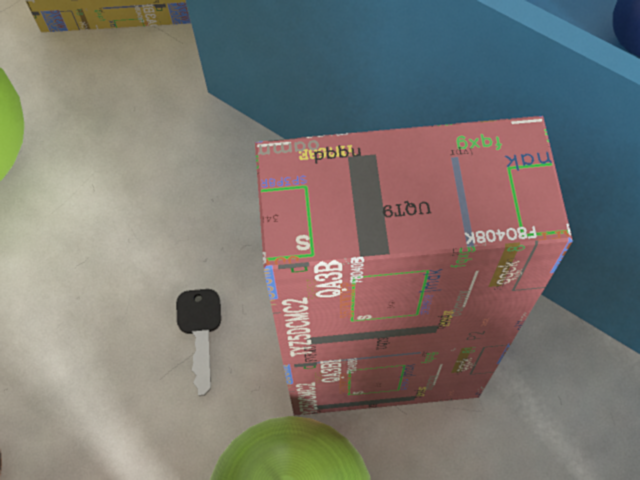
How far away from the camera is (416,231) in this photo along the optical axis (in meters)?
0.240

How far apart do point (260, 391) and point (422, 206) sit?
0.186m

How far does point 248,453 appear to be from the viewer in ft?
1.092

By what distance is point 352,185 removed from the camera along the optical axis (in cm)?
24.6

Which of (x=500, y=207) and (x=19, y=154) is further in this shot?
(x=19, y=154)

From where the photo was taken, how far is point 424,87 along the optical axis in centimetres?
33.8

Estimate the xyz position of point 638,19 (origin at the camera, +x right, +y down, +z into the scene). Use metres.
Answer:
(0.163, -0.113, 0.441)

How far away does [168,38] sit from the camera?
48.6cm

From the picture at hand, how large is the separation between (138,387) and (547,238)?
0.760 ft

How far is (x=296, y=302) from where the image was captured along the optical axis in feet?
0.859

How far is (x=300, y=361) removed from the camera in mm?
318

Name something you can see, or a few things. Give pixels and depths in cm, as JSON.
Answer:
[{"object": "key", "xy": [200, 326], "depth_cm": 41.1}]

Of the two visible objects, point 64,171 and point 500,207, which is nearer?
point 500,207

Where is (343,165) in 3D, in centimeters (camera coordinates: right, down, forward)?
(0.7, -2.1, 24.9)

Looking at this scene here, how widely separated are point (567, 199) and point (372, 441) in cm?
14.0

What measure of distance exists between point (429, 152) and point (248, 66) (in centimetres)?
18.8

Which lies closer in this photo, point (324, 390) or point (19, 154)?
point (324, 390)

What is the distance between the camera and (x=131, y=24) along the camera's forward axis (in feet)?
1.596
